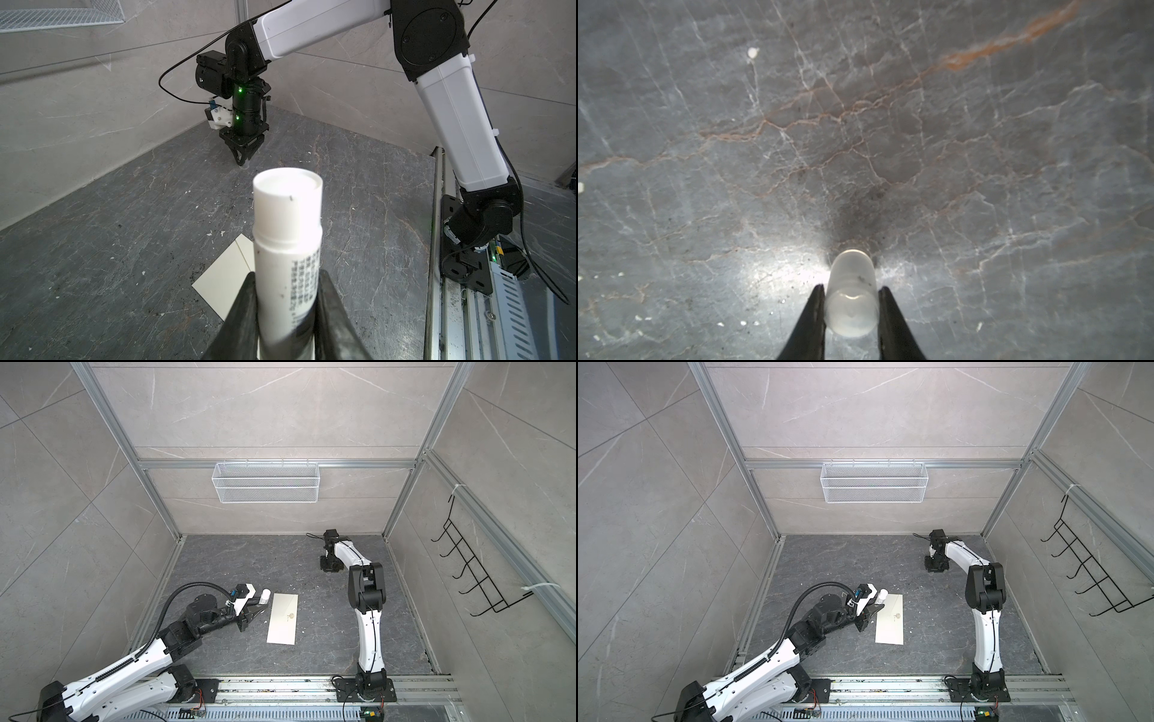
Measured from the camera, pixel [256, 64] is 32 cm away.
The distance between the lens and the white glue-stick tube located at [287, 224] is 6 cm.
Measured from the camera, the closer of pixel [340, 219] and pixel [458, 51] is pixel [458, 51].
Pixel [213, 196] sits 45 cm from the camera.
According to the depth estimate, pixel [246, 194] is 46 cm from the camera.
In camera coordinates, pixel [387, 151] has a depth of 60 cm.
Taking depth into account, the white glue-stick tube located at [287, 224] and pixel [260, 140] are 42 cm apart.
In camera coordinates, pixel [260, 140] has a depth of 47 cm.
